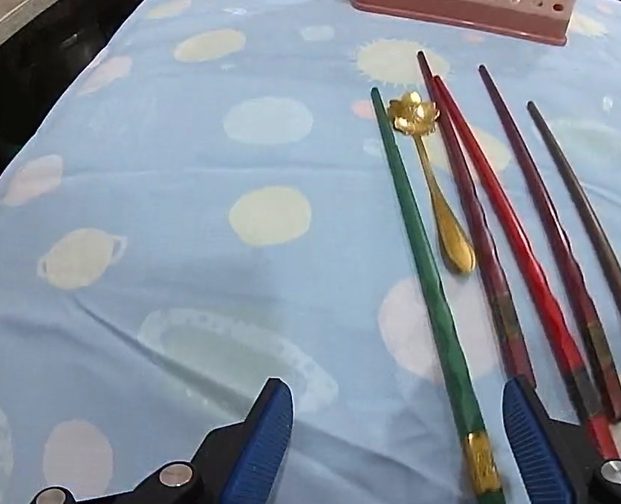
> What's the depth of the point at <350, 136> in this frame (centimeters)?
23.1
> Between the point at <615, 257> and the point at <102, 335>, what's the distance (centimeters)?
22.1
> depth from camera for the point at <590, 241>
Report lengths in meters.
0.183
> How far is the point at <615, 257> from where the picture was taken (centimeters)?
17.3
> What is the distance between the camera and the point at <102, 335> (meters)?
0.163
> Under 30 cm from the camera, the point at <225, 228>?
Yep.
